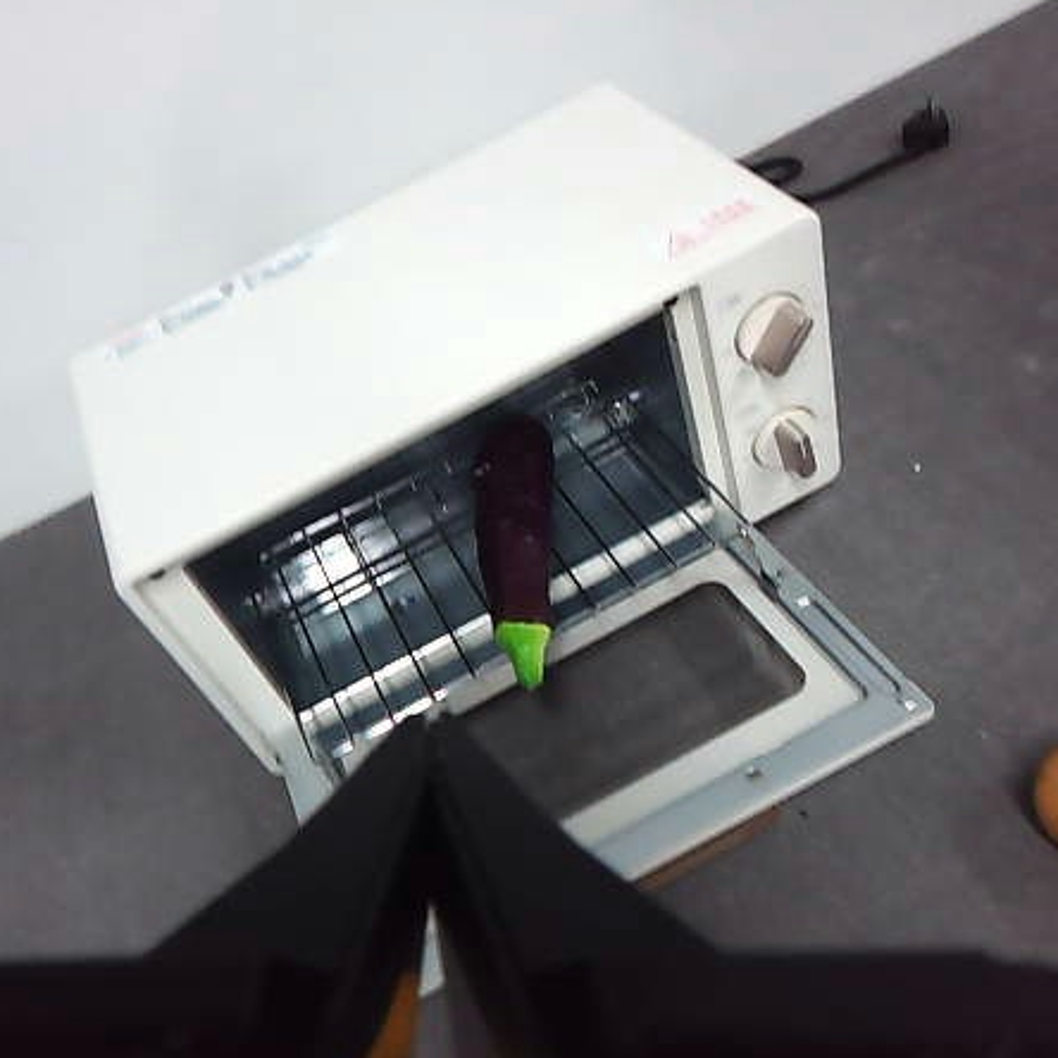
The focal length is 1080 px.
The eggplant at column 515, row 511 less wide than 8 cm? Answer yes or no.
Yes
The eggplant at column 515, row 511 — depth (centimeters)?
Roughly 55.1 cm.
